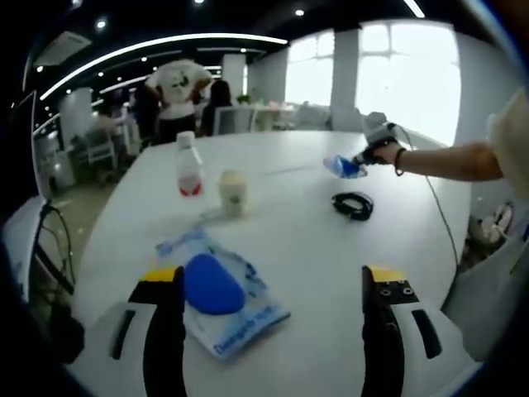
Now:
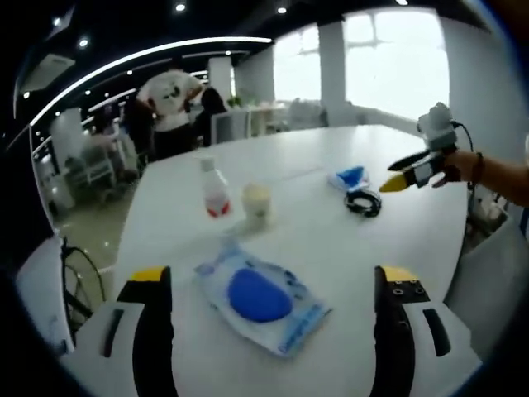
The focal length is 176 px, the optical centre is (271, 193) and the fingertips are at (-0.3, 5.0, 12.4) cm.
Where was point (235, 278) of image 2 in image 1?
[192, 262]
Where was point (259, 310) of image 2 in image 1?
[208, 301]
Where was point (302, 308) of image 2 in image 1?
[253, 308]
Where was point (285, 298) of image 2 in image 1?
[240, 293]
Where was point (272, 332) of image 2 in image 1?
[211, 328]
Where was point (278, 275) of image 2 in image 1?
[239, 266]
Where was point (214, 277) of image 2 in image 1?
[172, 257]
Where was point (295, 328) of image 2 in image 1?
[238, 329]
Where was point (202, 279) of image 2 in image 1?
[159, 257]
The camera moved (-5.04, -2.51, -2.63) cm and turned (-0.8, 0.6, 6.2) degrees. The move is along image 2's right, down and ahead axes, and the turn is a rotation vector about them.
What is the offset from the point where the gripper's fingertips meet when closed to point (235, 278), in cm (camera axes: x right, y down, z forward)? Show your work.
Same point in image 1: (192, 262)
Lens distortion: too large to triangulate
Depth ~ 25.5 cm
Right of the camera ~ -5.8 cm
Down from the camera ~ 13.6 cm
From the fingertips = (right, down, depth) - fingertips = (-5.8, 13.6, 25.5) - (-0.3, 5.0, 12.4) = (-5.5, 8.6, 13.1) cm
Would the fingertips close on that exact spot? no
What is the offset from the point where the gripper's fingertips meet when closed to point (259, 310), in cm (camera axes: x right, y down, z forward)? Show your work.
Same point in image 1: (208, 301)
Lens distortion: too large to triangulate
Depth ~ 20.6 cm
Right of the camera ~ -1.7 cm
Down from the camera ~ 16.3 cm
From the fingertips = (right, down, depth) - fingertips = (-1.7, 16.3, 20.6) - (-0.3, 5.0, 12.4) = (-1.4, 11.3, 8.2) cm
Would the fingertips close on that exact spot? no
